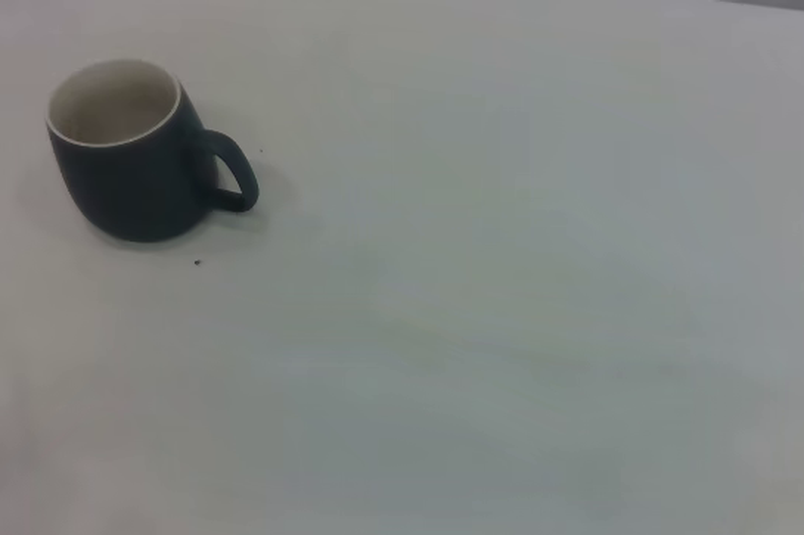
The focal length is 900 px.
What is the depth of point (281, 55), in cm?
67.1
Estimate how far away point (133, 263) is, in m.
0.573
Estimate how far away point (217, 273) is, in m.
0.569
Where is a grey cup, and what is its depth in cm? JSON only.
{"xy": [132, 162], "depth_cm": 51.2}
